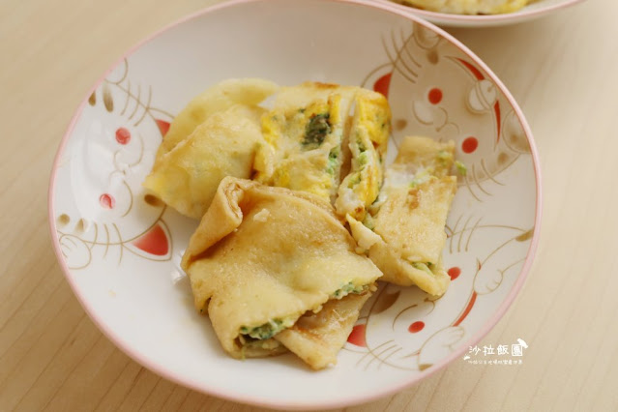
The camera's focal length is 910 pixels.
> Please identify which of the surface at (202, 41) and the surface at (507, 265) is nearest the camera.
surface at (507, 265)
> depth of the folded crepe piece at (271, 266)
Measure in m.
0.301
> The surface at (584, 236) — depth? Measure in m.
0.338
> For this image, determine the depth of the surface at (56, 351). Measure in m.
0.314
> I'd like to know the distance between the surface at (56, 351) and the folded crepe piece at (271, 266). Measure in m.
0.082
